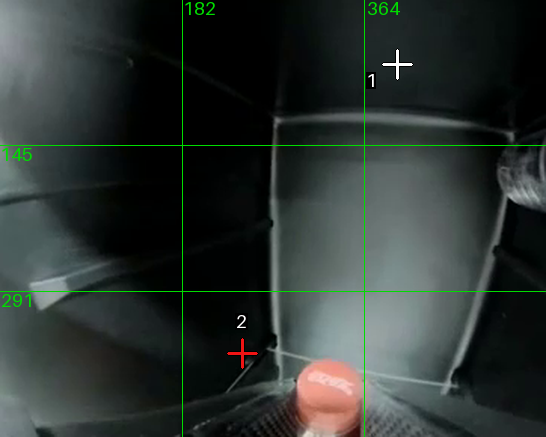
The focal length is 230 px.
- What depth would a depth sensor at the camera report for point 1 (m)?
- 0.185 m
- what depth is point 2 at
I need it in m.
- 0.311 m
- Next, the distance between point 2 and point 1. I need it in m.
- 0.408 m
